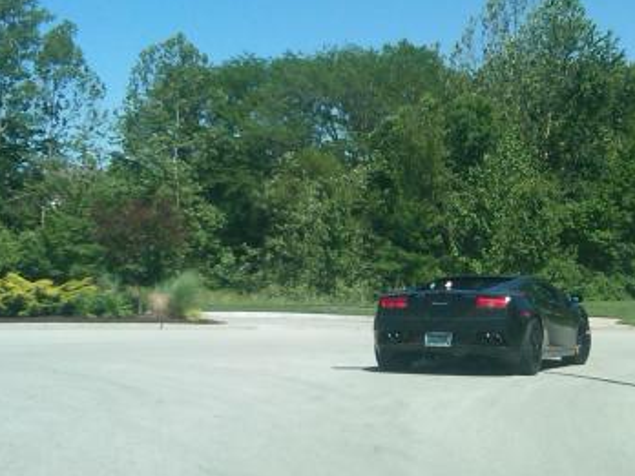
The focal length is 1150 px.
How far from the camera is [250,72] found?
7448 cm

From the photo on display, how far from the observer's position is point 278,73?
236ft

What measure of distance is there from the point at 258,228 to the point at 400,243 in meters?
13.8

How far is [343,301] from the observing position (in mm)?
44701

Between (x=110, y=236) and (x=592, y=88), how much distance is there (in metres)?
25.3

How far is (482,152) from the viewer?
47500mm

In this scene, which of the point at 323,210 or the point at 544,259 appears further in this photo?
the point at 323,210

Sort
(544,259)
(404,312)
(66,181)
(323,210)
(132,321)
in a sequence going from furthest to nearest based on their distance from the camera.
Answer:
(66,181)
(323,210)
(544,259)
(132,321)
(404,312)

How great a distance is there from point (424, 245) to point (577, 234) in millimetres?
6625

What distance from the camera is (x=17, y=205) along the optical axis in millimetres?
68576

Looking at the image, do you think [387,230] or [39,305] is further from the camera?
[387,230]

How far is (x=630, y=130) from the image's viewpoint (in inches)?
2071

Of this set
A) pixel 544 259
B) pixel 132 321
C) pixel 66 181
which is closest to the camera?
pixel 132 321

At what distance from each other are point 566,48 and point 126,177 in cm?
2254

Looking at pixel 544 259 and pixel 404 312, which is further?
pixel 544 259

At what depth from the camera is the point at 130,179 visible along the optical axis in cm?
5841

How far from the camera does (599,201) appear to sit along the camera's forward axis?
4881cm

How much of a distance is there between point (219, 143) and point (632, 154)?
2378 centimetres

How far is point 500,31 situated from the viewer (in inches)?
2112

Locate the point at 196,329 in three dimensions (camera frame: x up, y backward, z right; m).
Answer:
(-2.23, -28.22, -2.95)

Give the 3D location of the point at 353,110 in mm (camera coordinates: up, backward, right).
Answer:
(7655, -69166, 2155)

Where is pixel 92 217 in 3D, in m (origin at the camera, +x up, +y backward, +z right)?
(0.64, -38.31, -7.36)

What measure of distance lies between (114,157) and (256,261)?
10335mm
